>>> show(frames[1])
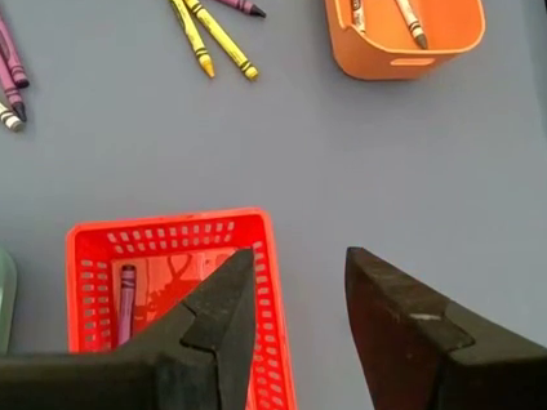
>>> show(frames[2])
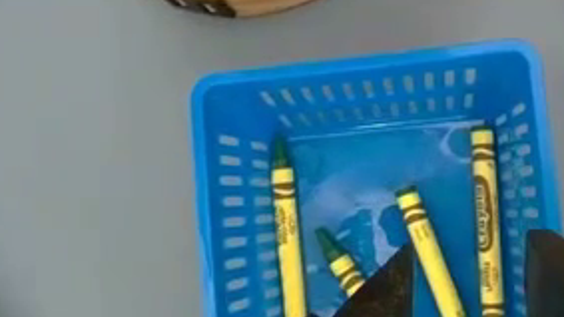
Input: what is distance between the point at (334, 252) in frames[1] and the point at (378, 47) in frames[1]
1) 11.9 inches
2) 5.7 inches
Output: 2
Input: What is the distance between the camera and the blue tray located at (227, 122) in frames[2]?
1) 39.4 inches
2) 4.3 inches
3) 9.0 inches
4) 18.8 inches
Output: 3
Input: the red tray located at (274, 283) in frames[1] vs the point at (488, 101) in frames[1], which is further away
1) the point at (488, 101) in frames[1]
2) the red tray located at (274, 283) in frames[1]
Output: 1
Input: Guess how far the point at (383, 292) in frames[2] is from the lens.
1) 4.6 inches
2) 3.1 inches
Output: 2
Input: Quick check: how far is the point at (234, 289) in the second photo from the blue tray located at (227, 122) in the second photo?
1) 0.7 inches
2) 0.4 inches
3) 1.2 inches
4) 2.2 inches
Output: 4
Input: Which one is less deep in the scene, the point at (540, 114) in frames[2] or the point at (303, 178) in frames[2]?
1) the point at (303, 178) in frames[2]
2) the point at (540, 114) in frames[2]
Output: 2
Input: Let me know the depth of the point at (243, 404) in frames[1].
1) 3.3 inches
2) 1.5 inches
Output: 1
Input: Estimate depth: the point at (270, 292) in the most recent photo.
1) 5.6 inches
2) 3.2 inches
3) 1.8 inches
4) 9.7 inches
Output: 4
